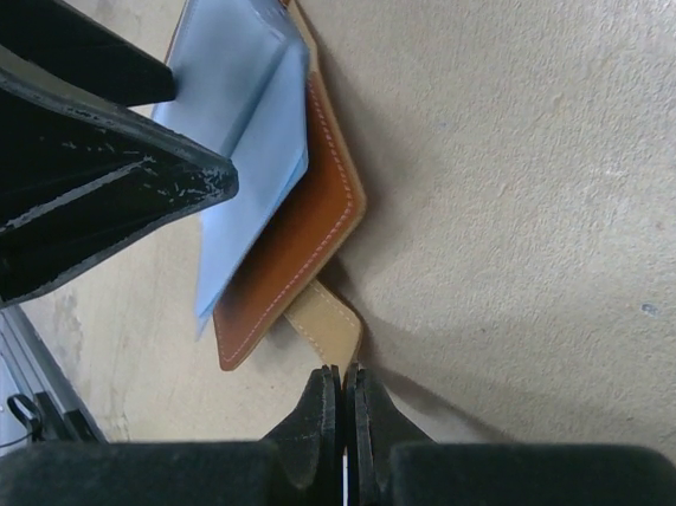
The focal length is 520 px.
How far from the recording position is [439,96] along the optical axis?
5.77 inches

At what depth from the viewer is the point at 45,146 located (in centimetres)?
13.5

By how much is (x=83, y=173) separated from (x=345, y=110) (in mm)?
83

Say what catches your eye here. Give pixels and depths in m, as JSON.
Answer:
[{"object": "tan closing strap", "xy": [327, 319], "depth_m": 0.174}]

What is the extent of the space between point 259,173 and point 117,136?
0.177ft

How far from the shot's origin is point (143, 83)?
221 millimetres

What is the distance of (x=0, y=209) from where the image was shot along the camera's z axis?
135 mm

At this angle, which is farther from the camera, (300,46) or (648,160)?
(300,46)

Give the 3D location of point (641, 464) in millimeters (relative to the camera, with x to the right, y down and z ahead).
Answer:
(20, 14, 32)

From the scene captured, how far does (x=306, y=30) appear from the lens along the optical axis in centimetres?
18.5

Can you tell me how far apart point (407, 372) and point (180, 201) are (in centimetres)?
9.1

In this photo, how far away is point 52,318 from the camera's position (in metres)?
0.485

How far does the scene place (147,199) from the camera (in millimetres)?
162

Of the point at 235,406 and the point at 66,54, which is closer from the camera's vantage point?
the point at 66,54

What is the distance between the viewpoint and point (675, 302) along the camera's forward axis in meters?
0.104

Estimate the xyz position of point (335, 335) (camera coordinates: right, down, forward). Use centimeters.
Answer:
(-0.1, 2.7, 17.1)

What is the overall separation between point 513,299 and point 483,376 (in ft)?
0.078

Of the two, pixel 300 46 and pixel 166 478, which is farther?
pixel 300 46
